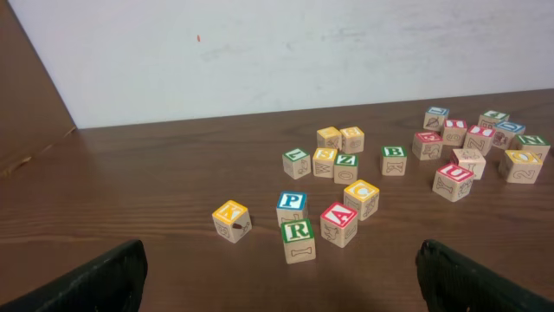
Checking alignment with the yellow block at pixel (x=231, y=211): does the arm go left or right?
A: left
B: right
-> A: left
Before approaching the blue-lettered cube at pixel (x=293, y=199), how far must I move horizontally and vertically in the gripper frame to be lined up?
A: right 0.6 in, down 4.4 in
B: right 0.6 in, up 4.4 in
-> A: right 0.6 in, down 4.4 in
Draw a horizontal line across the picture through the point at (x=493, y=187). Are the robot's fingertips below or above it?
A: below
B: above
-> A: below
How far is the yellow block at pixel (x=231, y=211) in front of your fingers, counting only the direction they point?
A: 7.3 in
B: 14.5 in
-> A: 7.3 in
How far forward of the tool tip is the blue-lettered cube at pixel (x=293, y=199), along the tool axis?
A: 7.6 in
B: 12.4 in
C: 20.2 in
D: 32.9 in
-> A: 7.6 in
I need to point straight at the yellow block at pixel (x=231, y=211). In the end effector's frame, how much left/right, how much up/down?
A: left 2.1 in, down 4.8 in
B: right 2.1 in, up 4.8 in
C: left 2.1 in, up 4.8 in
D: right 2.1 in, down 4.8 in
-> A: left 2.1 in, down 4.8 in
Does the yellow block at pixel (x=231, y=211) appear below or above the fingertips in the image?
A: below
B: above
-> B: above
